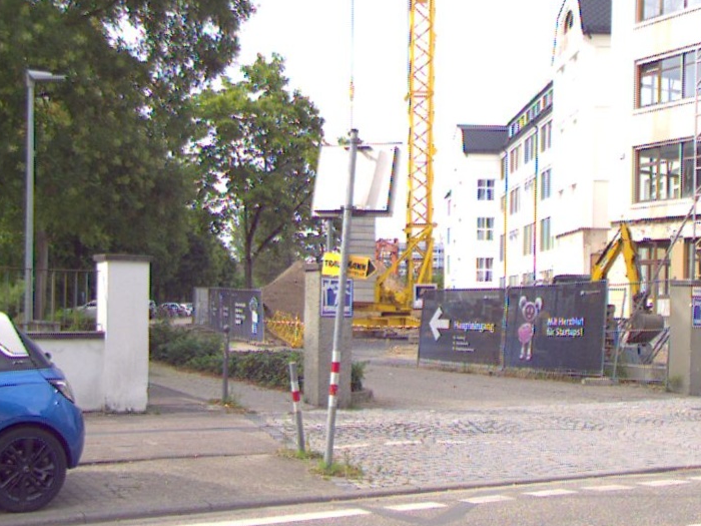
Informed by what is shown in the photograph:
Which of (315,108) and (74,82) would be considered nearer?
(74,82)

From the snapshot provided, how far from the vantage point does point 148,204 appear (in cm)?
2276

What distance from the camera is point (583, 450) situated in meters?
10.8

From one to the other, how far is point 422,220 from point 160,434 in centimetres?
3268

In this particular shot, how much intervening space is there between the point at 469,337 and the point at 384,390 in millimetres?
8596

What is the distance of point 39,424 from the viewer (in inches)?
287

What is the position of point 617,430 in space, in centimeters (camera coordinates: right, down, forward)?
(341, 207, 1264)

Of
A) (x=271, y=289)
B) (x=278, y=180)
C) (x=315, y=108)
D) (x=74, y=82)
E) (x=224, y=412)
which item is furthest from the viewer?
(x=271, y=289)

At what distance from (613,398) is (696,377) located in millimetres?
3237

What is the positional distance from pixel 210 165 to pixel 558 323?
28048 millimetres

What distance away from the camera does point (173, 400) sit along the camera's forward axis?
42.3 ft

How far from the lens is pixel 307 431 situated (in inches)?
434

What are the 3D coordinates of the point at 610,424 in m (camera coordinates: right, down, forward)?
(3.44, 2.06, 13.05)

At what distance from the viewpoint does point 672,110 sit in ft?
144

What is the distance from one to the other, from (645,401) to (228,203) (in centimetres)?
2884

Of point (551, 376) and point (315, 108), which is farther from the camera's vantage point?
point (315, 108)

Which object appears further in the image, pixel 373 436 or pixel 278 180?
pixel 278 180

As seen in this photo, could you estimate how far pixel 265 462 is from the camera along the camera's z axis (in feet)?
29.8

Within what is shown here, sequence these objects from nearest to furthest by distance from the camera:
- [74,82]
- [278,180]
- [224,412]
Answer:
[224,412], [74,82], [278,180]

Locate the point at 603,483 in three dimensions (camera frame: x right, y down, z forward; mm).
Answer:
(2203, 1846, 8564)

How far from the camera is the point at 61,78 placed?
16855 millimetres

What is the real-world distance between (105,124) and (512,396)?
28.2ft

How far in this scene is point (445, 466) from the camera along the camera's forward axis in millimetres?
9407
